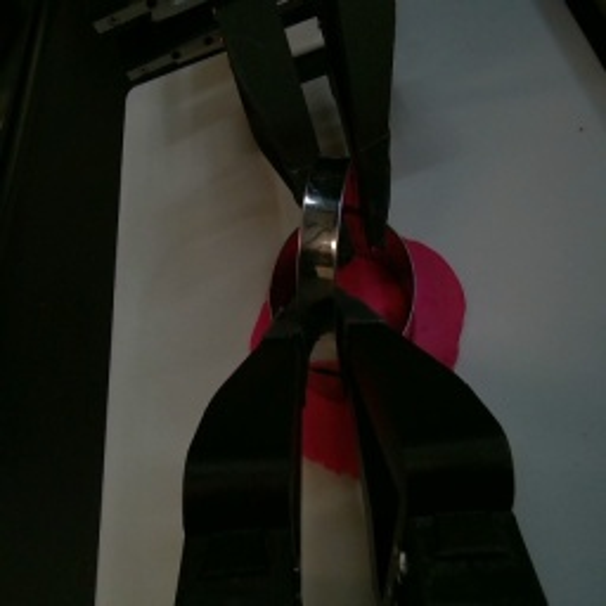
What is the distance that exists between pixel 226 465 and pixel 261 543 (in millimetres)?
13

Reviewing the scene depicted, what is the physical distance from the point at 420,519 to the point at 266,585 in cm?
3.0

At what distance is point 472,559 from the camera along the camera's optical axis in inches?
2.57

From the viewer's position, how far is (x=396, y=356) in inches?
4.12

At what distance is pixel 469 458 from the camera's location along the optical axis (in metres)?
0.071

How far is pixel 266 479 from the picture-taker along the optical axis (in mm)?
71

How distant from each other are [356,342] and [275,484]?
0.153 ft

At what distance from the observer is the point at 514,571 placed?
0.064 metres

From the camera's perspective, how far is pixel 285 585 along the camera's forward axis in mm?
64

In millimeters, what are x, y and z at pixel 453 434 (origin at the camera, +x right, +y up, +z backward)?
(31, -20, -75)

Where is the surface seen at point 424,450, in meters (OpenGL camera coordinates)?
(0.024, -0.022, -0.072)

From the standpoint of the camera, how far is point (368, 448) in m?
0.114

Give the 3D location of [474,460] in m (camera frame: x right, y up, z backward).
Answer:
(0.033, -0.023, -0.071)

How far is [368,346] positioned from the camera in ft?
0.350

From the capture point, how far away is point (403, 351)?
0.347ft
